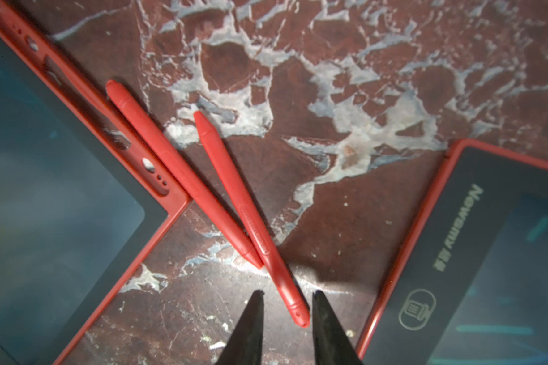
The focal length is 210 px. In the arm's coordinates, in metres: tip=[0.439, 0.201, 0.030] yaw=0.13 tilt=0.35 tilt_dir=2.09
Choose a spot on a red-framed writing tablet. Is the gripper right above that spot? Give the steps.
Red-framed writing tablet: at (59, 192)
Where the gripper would land: (290, 286)
Error right in the picture ≈ -0.134 m
Error up in the picture ≈ 0.041 m
Picture right, in the arm's axes = (cos(yaw), sin(yaw)) = (cos(0.13), sin(0.13)) = (0.992, 0.130)
Picture up, in the arm's axes = (-sin(yaw), cos(yaw)) = (-0.130, 0.992)
Move = error right · picture right + error up · picture up = -0.134 · (0.992, 0.130) + 0.041 · (-0.130, 0.992) = (-0.138, 0.023) m
Goal = tip + move = (0.439, 0.201) + (-0.138, 0.023) = (0.301, 0.224) m
Distance to move = √((-0.138)² + 0.023²) = 0.140 m
Lined up (within 0.02 m)? 0.140 ≥ 0.02, so no
